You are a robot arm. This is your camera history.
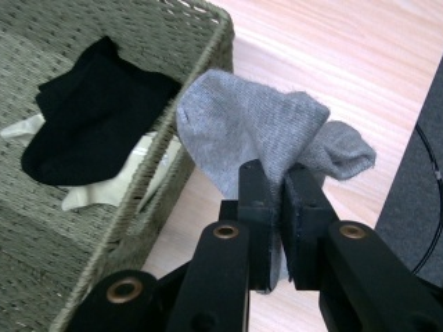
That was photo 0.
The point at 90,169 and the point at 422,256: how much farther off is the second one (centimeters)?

58.8

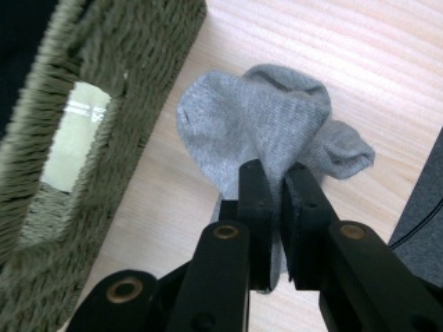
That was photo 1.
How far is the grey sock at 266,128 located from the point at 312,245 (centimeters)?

5.1

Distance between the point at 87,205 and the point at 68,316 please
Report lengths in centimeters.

11.2

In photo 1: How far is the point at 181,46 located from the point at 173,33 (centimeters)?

2.1

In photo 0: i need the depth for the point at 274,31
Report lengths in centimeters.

33.0

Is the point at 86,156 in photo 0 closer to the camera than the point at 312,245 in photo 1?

No

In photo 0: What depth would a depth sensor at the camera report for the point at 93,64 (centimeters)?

29.8

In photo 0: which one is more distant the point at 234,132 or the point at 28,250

point at 28,250

